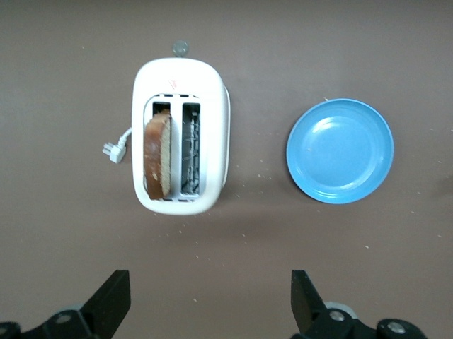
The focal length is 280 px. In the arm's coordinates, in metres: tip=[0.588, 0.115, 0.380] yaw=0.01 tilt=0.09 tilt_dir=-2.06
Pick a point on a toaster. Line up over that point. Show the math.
Toaster: pixel (181, 138)
Where the gripper would land: (232, 170)
Offset right in the picture ≈ -0.065 m
Offset up in the picture ≈ 0.074 m
Picture right, in the arm's axes = (cos(yaw), sin(yaw)) = (cos(0.01), sin(0.01)) = (1.000, 0.010)
Picture up, in the arm's axes = (-sin(yaw), cos(yaw)) = (-0.010, 1.000)
Move = offset right × picture right + offset up × picture up = -0.065 × (1.000, 0.010) + 0.074 × (-0.010, 1.000) = (-0.066, 0.073) m
Target = tip + move = (0.588, 0.115) + (-0.066, 0.073) = (0.522, 0.188) m
Length of the move = √((-0.066)² + 0.073²) = 0.098 m
Lined up before the move (within 0.02 m)? 0.098 ≥ 0.02, so no
